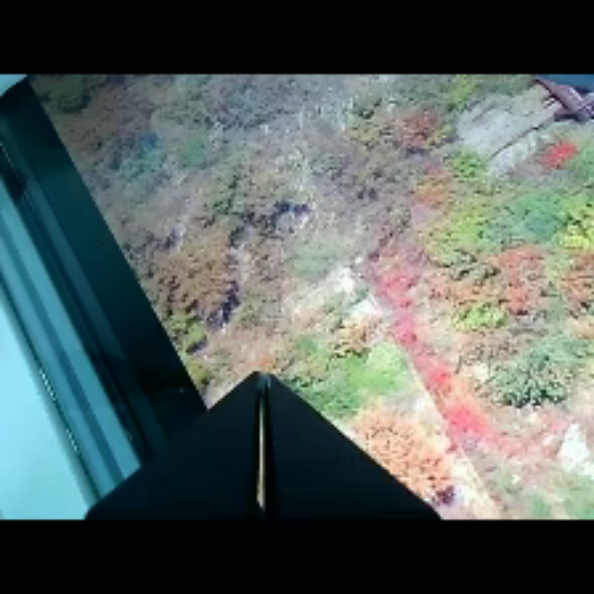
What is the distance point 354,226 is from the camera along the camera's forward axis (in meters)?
0.453

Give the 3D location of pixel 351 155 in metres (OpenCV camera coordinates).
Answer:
(0.074, -0.135, 0.474)

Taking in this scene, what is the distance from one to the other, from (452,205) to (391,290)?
7.8 centimetres

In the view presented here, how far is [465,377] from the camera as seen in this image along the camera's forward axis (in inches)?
15.70

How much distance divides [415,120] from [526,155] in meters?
0.086

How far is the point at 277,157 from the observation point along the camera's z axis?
491 mm

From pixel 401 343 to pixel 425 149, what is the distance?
154mm

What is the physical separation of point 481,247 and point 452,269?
25 mm

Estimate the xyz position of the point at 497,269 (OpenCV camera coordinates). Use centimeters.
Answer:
(16.5, -4.0, 41.6)

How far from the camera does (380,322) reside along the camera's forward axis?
42.5 cm

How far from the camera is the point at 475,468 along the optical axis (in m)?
0.380

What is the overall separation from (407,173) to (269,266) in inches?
4.91

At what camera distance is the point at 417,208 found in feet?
1.461

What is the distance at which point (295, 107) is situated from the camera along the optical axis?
1.648ft

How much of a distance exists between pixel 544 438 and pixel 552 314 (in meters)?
0.082

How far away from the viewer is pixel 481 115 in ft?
1.495

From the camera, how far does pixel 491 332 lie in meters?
0.404

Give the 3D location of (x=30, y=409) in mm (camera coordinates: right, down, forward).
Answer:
(-167, 61, 449)
